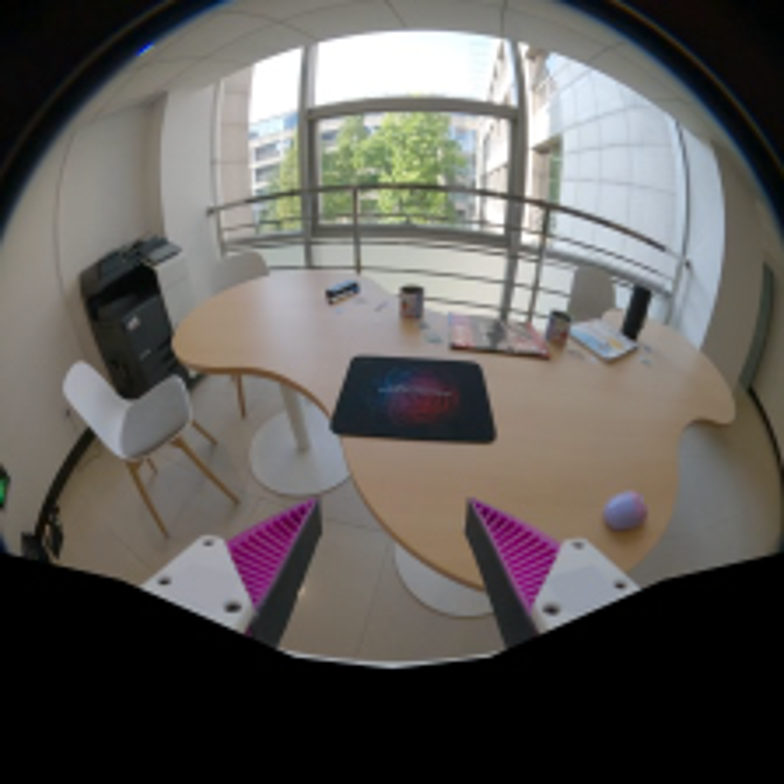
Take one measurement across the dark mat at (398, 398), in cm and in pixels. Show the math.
Real span ≈ 29.3 cm
Opposite edges: (342, 395), (488, 404)
Span in pixels = √((488 - 342)² + (404 - 395)²) = 146 px
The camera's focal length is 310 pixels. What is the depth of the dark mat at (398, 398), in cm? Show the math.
Depth = focal length × real span / span in pixels = 310 × 29.3 / 146 = 62.2 cm
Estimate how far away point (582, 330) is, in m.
0.85
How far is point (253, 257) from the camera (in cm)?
155.1
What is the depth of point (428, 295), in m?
2.22
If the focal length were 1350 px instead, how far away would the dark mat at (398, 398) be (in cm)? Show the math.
Depth = focal length × real span / span in pixels = 1350 × 29.3 / 146 = 270.9 cm
